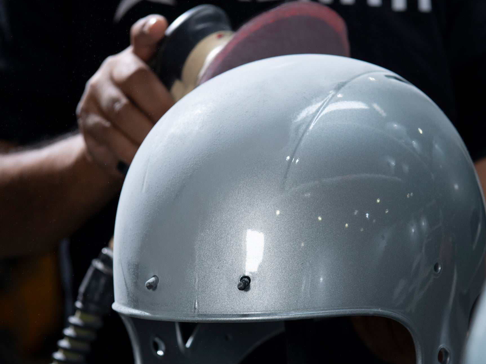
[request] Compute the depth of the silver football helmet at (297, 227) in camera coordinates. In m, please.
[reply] 0.607 m
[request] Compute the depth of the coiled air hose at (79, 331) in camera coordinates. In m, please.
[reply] 0.719 m
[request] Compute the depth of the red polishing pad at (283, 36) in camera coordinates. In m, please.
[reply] 0.725 m
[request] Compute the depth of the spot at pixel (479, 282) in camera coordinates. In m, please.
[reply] 0.685 m
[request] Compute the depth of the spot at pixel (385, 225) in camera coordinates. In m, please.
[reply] 0.620 m
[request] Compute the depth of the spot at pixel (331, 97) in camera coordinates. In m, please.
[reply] 0.641 m
